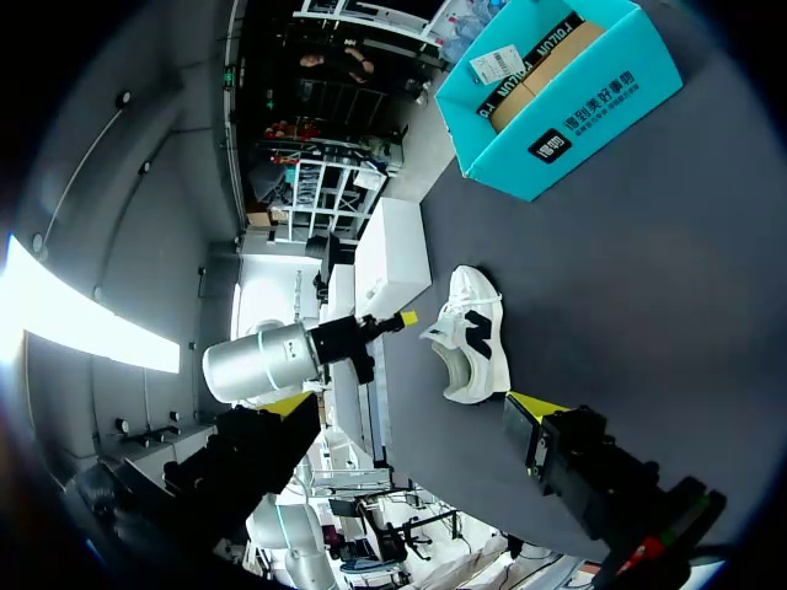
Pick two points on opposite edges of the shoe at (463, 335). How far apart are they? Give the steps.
Actual size ≈ 14.5 cm
Opposite edges: (427, 339), (501, 331)
Size in pixels = √((501 - 427)² + (339 - 331)²) = 74 px
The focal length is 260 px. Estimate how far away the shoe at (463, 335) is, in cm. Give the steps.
Distance = focal length · actual size / size in pixels = 260 · 14.5 / 74 = 50.9 cm
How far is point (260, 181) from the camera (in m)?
2.806
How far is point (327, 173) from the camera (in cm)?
388.1
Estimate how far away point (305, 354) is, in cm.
35.8
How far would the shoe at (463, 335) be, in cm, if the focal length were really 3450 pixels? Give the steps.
Distance = focal length · actual size / size in pixels = 3450 · 14.5 / 74 = 676.0 cm
